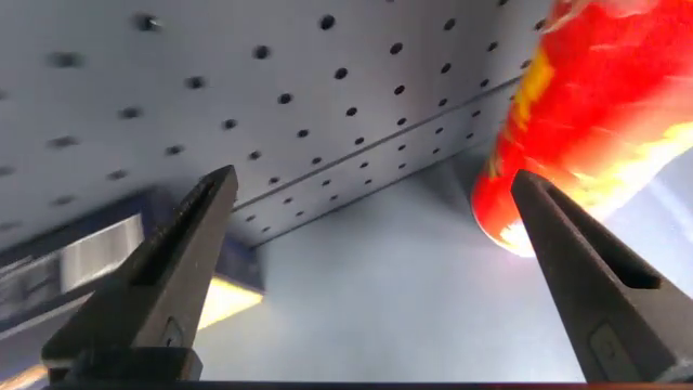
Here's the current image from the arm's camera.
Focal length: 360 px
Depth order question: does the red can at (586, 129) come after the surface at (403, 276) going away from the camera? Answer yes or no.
No
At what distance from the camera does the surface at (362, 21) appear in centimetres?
Roughly 13.1 centimetres from the viewpoint.
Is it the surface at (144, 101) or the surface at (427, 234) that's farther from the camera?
The more distant is the surface at (427, 234).
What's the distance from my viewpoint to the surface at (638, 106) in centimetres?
Roughly 9.4 centimetres from the viewpoint.
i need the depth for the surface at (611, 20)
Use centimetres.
Estimated at 8.5 centimetres.
